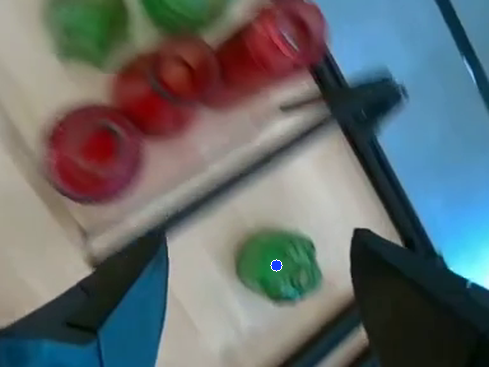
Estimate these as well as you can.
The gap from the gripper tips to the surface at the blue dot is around 26.6 cm.
